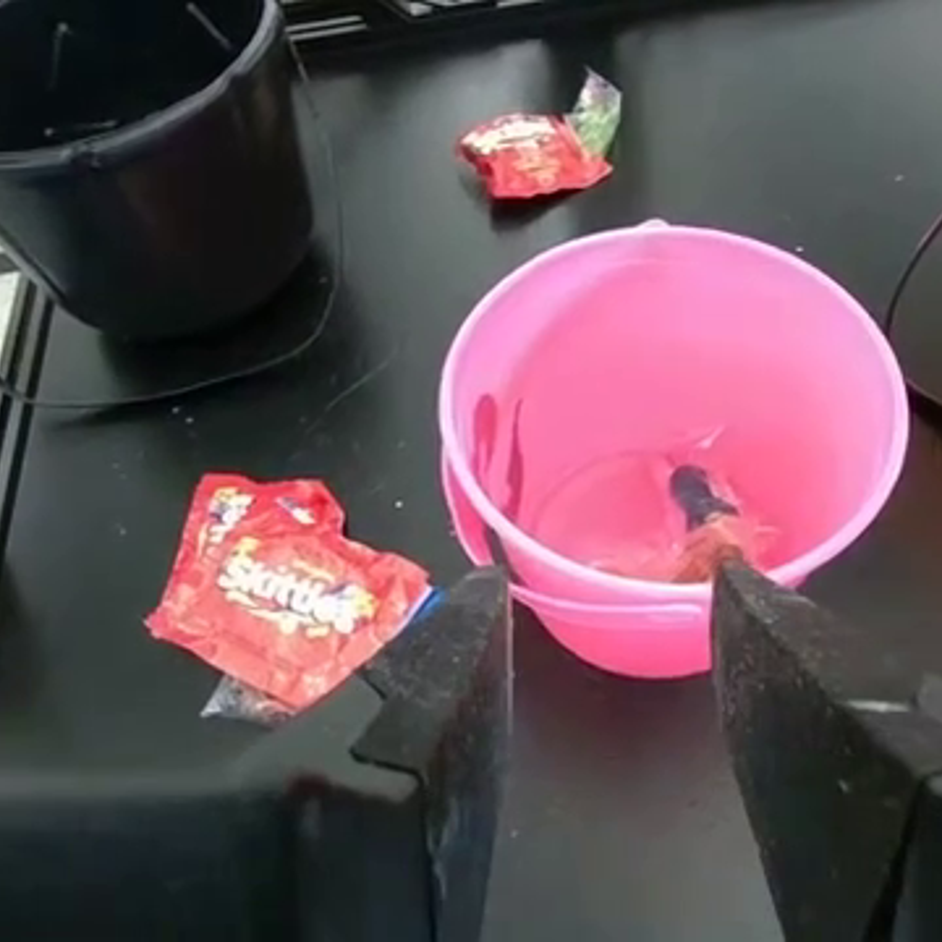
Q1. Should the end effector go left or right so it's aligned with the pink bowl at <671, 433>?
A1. right

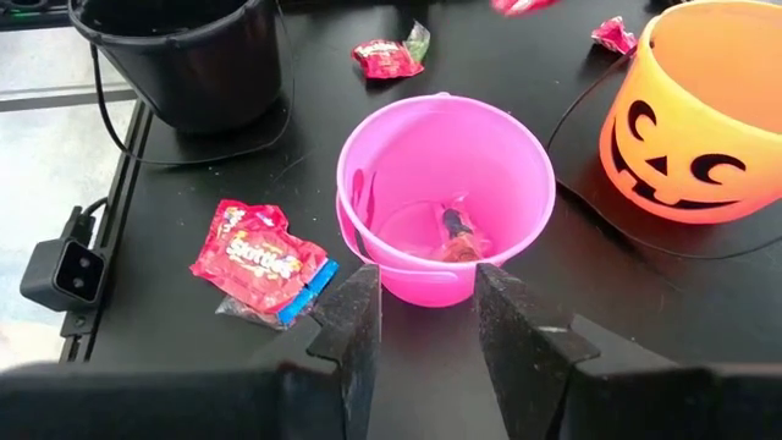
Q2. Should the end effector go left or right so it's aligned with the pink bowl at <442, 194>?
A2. right

